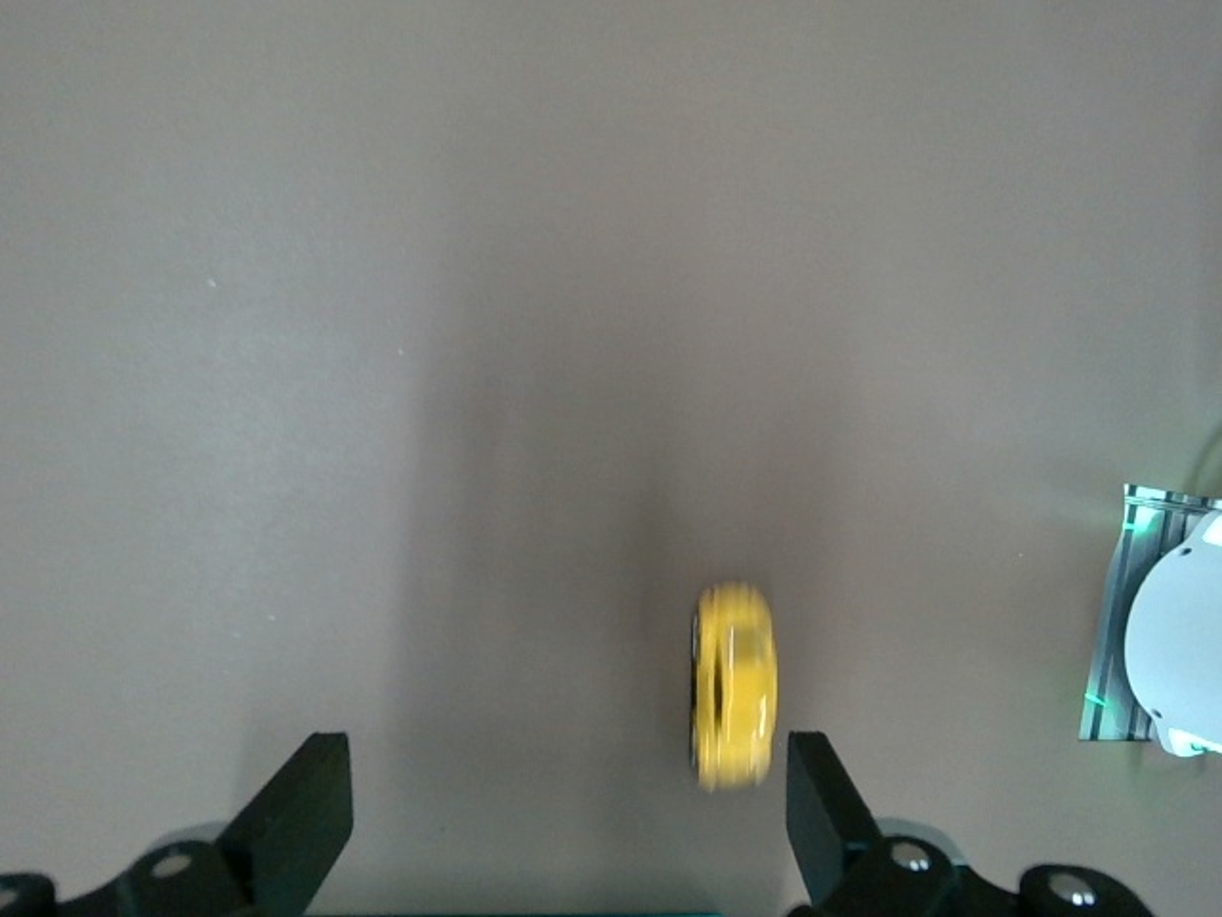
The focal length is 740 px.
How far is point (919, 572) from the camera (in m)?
0.49
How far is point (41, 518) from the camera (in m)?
0.34
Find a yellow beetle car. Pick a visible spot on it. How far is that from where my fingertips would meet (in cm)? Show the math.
Where the fingertips would meet: at (570, 746), depth ≈ 16.4 cm
Yellow beetle car: at (732, 625), depth ≈ 43.3 cm
Forward = object depth − fingertip depth = 43.3 − 16.4 = 26.9 cm
Right of the fingertips ≈ 7.8 cm
Down from the fingertips ≈ 3.1 cm
Distance = √(forward² + right² + down²) = √(26.9² + 7.8² + 3.1²) = 28.2 cm
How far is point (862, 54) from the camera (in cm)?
44.9
